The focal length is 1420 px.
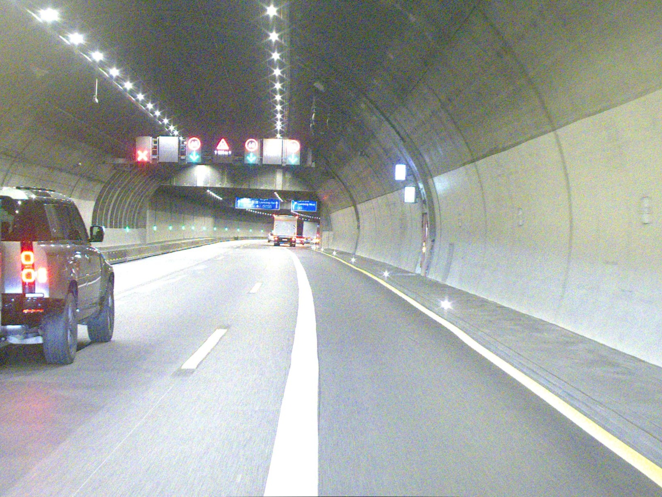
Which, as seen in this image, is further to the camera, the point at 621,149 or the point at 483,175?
the point at 483,175

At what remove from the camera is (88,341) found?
1712 cm

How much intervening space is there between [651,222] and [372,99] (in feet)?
96.0

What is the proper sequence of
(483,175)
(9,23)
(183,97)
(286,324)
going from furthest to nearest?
(183,97) > (9,23) > (483,175) > (286,324)

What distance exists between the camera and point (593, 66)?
59.3 ft

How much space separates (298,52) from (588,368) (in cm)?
3047

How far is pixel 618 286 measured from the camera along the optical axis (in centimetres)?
1871

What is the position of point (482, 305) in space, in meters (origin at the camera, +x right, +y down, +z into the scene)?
(2.99, 1.12, 28.06)

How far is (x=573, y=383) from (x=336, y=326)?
845 centimetres

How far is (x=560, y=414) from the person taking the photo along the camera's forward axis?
39.3ft

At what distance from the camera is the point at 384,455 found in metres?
9.73

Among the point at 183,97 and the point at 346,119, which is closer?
the point at 346,119

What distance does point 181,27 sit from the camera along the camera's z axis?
1859 inches

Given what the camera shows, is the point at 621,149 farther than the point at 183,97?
No

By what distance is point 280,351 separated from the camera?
17741mm

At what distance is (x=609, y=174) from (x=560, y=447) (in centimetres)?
978

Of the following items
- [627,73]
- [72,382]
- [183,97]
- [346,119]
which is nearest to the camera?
[72,382]

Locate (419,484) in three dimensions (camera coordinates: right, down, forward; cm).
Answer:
(53, 141, 852)

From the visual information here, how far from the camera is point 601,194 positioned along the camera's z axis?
20.2 metres

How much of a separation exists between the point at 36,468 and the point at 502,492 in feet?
9.58

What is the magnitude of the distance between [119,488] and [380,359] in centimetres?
883

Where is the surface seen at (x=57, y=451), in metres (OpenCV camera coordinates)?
(-1.86, 1.36, 9.63)

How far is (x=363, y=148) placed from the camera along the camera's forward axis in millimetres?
64248
